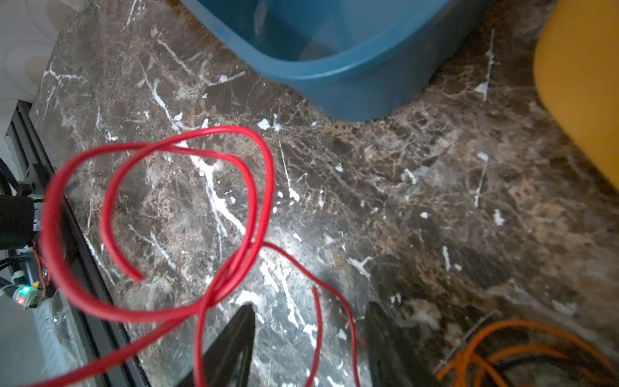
Per the wrist feed, pointing the jaws at the blue tray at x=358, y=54 needs a move up.
In the photo, the blue tray is found to the right of the gripper.
The blue tray lies ahead of the gripper tips, along the gripper axis, by 0.4 inches.
